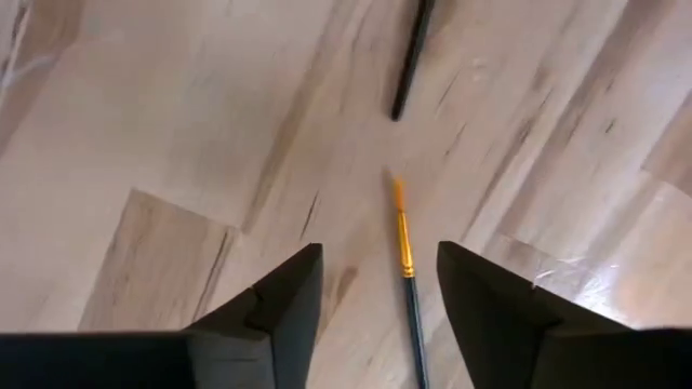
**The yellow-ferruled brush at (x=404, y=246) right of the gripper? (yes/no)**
yes

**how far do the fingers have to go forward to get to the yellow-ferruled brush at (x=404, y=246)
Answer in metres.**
roughly 0.028 m

